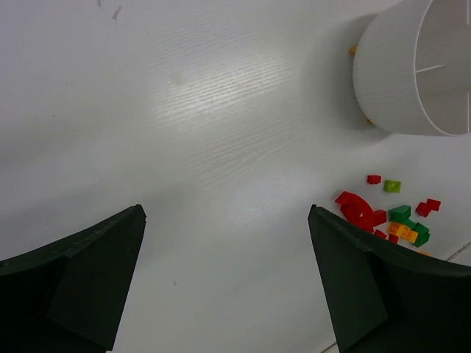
Input: From the camera's perspective, if the gripper moves sideways to knock the red lego brick at (422, 209) aside, is the gripper side farthest from the red lego brick at (422, 209) its right or left?
Output: Left.
Input: Gust hitting the red lego brick at (422, 209) on its centre-facing side: would it move left or right in the photo?
Output: Right.
